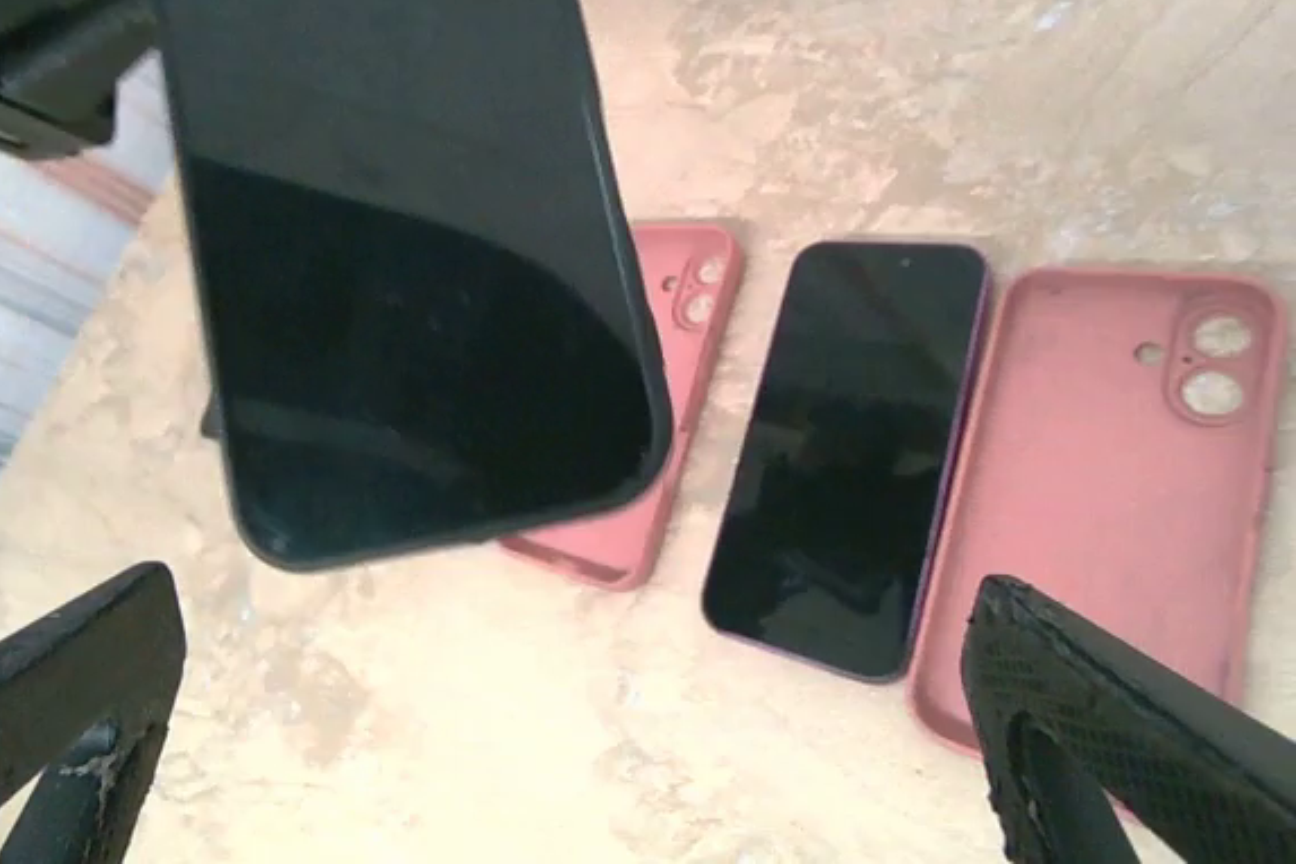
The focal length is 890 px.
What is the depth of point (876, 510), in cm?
28.4
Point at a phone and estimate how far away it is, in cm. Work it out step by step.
Position in the image: (831, 523)
Opposite edges: (798, 654), (896, 242)
Apparent span = sqrt((896 - 798)^2 + (654 - 242)^2) = 423 px
True span: about 14.5 cm
Distance from the camera = focal length * true span / apparent span = 890 * 14.5 / 423 = 30.5 cm
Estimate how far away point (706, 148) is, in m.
0.40
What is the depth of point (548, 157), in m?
0.14
